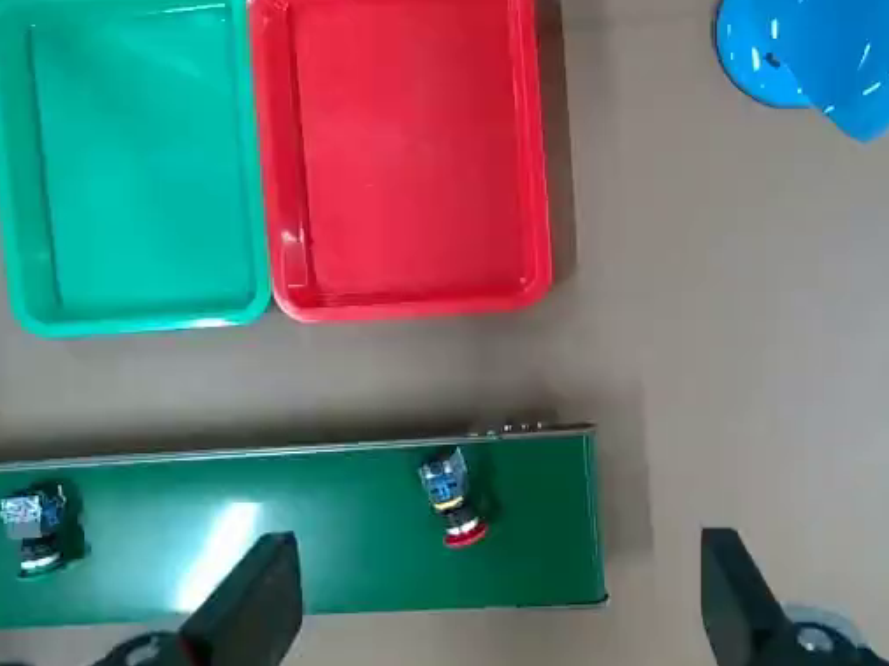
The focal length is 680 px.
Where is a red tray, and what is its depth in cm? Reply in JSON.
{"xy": [397, 90], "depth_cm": 64.3}
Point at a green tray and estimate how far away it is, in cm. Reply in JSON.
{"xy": [116, 81], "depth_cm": 66.1}
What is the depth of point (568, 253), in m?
0.644
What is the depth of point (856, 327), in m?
0.630
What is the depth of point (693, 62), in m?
0.626
